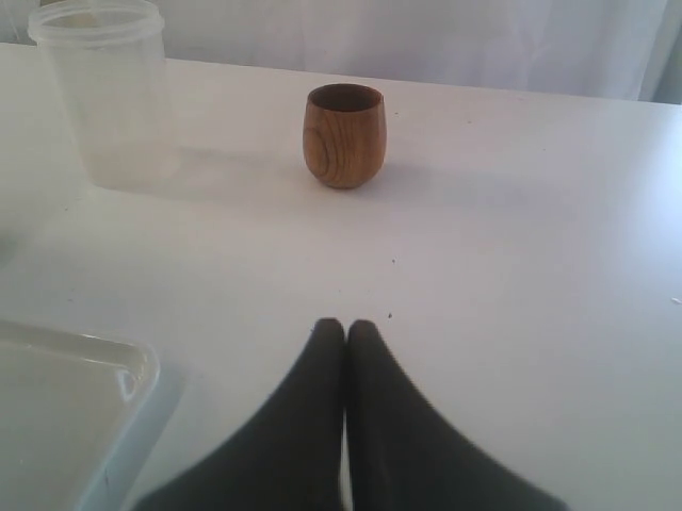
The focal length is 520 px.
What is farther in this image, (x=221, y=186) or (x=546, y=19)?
(x=546, y=19)

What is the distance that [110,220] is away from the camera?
433mm

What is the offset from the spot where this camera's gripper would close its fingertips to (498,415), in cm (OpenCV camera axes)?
(8.5, 6.7, 17.0)

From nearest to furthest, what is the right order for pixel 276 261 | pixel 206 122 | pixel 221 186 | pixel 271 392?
1. pixel 271 392
2. pixel 276 261
3. pixel 221 186
4. pixel 206 122

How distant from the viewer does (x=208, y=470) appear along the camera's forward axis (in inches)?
2.51

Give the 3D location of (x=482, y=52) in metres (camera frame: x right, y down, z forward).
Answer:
(0.190, -0.241, 0.705)

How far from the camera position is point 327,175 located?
462 millimetres

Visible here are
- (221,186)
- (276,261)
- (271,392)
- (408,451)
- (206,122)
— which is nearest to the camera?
(408,451)

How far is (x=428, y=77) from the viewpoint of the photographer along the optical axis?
0.740 m

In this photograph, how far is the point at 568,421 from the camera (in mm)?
289

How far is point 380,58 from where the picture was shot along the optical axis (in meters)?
0.739

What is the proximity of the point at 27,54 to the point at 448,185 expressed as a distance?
0.655m

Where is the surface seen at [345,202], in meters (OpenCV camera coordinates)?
(0.005, -0.027, 0.464)

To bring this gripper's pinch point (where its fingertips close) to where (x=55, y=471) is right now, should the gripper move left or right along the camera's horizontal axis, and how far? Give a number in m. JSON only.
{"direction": "left", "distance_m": 0.140}

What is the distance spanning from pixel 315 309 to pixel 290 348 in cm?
3.8

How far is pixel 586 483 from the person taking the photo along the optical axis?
0.855 ft

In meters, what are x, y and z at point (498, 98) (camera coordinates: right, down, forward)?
(0.202, -0.172, 0.672)

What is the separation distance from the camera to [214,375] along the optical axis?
0.308 m

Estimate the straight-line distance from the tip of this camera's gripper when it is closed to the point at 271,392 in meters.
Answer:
0.192

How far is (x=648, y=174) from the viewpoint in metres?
0.517

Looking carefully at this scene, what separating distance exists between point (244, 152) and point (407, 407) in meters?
0.479

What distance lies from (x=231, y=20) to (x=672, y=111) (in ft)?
1.944

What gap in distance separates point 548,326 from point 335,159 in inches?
8.43

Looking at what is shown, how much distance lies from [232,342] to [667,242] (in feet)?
1.146

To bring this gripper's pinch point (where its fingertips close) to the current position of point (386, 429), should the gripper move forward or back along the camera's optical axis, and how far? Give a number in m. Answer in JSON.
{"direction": "back", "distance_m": 0.045}

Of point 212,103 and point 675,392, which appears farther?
point 212,103

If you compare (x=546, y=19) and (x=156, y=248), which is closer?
(x=156, y=248)
